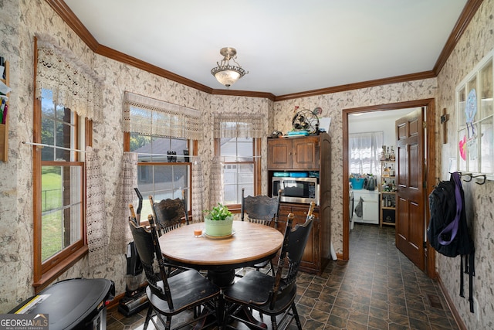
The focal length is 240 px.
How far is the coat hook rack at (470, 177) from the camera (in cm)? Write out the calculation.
Edges: (450, 176), (487, 179)
Real size ≈ 26.5 cm
Size in pixels = √((487 − 450)² + (179 − 176)²) = 37 px
Depth = focal length × real size ÷ size in pixels = 240 × 26.5 ÷ 37 = 171.9 cm
